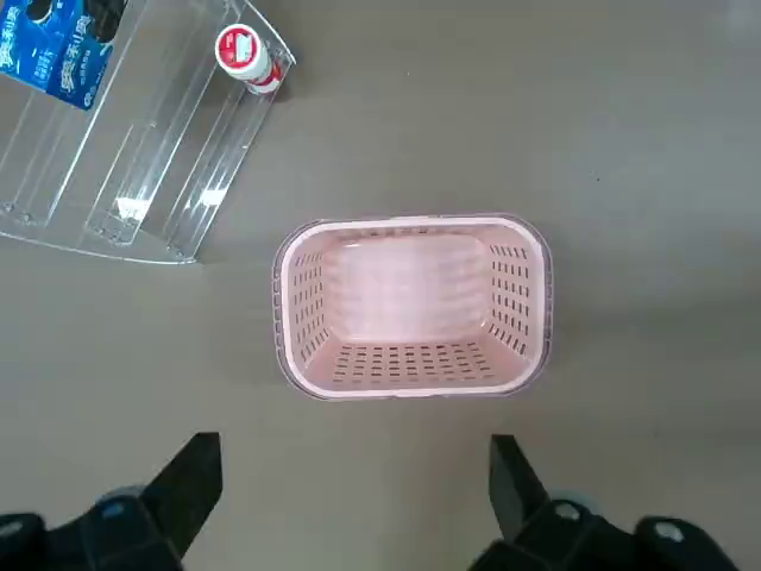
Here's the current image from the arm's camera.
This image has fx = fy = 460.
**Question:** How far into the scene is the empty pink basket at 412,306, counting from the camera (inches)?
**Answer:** 26.3

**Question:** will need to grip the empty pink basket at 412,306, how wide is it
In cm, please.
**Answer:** 19.9

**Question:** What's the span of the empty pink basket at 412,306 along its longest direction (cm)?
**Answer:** 30.0

